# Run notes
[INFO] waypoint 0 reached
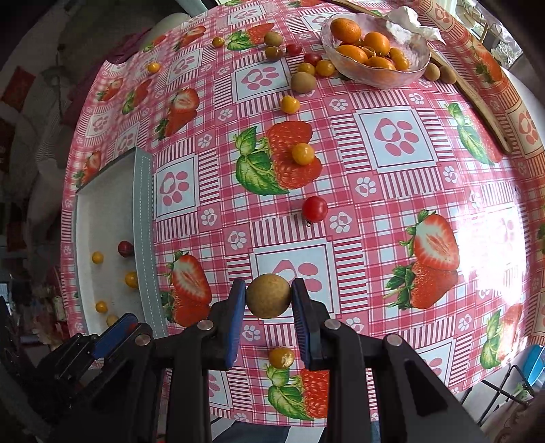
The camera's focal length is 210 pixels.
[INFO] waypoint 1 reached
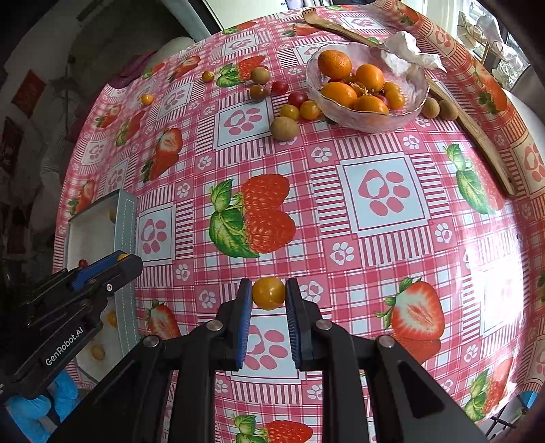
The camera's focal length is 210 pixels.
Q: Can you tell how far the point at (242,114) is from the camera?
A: The camera is 23.0 centimetres from the point at (242,114).
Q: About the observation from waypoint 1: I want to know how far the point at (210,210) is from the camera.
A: Maybe 21.2 centimetres.
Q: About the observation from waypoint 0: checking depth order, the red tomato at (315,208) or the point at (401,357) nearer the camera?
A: the point at (401,357)
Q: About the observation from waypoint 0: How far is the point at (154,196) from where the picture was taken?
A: 24.6 centimetres.
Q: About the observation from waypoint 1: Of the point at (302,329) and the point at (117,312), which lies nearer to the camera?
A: The point at (302,329) is in front.
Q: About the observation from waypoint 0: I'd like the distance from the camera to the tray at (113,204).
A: Depth: 27.1 centimetres.
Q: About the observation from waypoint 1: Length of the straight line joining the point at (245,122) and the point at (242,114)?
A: Around 1.4 centimetres, point to point.
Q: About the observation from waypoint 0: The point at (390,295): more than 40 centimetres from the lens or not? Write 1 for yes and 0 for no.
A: 0
